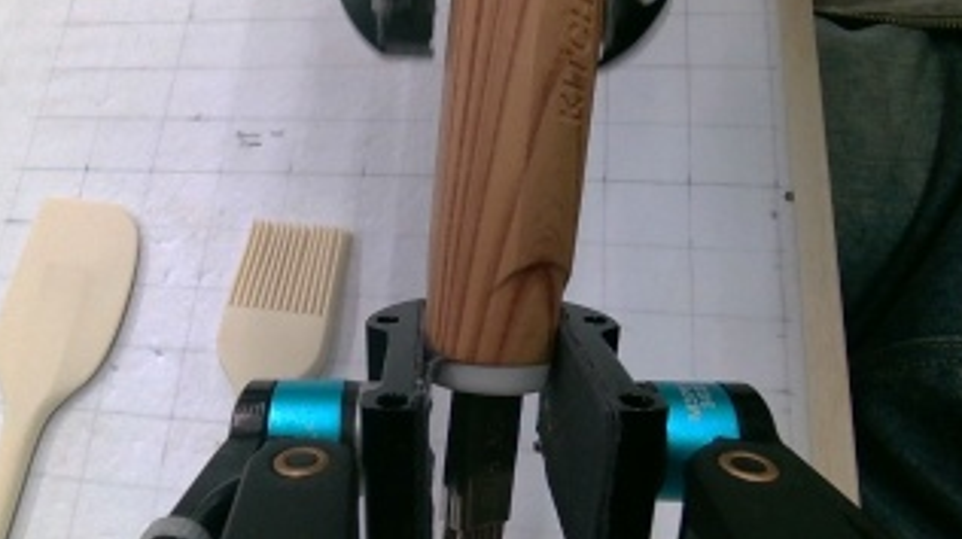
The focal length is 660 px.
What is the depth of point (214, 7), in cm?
23.0
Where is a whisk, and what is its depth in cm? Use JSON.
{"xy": [512, 156], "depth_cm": 8.0}
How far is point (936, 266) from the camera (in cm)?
25.7
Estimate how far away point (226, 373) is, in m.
0.18
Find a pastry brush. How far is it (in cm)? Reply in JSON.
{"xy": [284, 296], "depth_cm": 18.8}
